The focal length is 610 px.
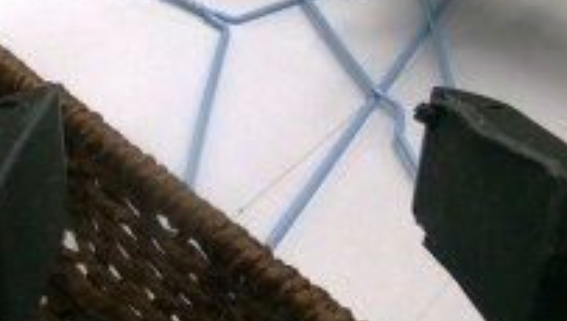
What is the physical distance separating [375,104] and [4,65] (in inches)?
9.03

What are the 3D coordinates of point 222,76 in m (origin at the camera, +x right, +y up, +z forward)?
(-0.036, 0.048, 0.350)

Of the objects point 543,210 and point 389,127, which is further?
point 389,127

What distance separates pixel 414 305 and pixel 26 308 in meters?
0.214

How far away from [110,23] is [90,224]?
0.705 feet

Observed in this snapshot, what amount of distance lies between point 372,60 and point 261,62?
0.230 ft

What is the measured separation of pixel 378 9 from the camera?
1.376 feet

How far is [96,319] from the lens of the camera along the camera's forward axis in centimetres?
21.1

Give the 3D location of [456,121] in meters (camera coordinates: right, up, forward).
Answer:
(0.029, 0.007, 0.108)

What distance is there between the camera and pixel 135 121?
0.315 metres

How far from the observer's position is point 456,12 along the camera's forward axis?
1.418 ft

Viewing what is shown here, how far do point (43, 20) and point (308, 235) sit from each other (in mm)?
209

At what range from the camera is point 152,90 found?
13.10 inches

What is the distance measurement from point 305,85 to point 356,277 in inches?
4.97

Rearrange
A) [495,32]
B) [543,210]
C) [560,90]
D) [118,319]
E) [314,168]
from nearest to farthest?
[543,210] → [118,319] → [314,168] → [560,90] → [495,32]

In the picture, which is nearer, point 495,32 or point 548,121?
point 548,121

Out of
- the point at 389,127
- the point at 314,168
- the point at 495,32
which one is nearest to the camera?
the point at 314,168

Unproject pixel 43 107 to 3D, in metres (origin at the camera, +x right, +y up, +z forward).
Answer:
(-0.041, 0.009, 0.099)

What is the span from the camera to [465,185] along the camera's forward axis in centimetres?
10.6

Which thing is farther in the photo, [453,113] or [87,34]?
[87,34]

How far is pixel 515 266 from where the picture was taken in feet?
0.303

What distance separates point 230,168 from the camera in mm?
306

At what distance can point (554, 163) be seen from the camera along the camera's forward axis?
8.9cm
